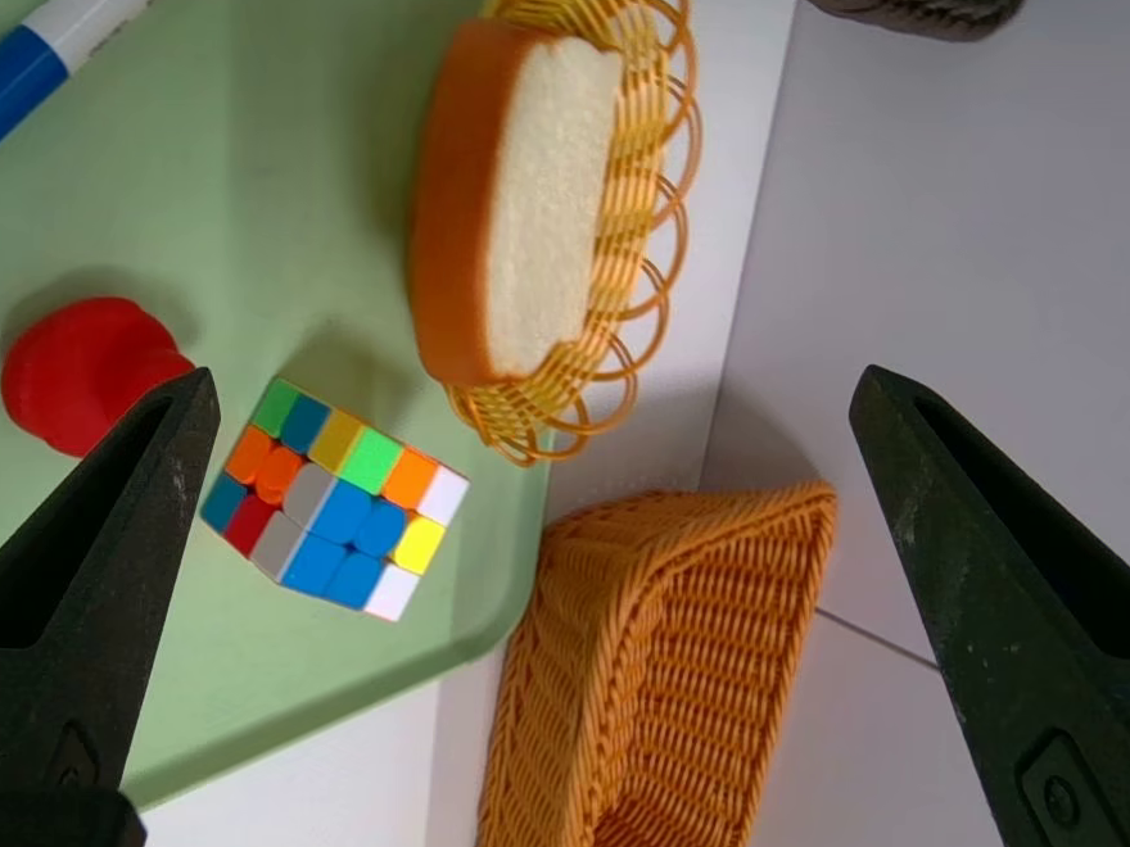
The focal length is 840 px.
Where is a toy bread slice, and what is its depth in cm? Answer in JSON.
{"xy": [518, 207], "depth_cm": 22.0}
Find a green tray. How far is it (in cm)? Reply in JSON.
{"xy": [248, 117], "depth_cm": 25.4}
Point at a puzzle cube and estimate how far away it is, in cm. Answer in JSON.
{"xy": [331, 502], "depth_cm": 25.2}
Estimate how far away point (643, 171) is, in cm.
32.3
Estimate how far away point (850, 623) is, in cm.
46.3
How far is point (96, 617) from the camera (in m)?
0.079
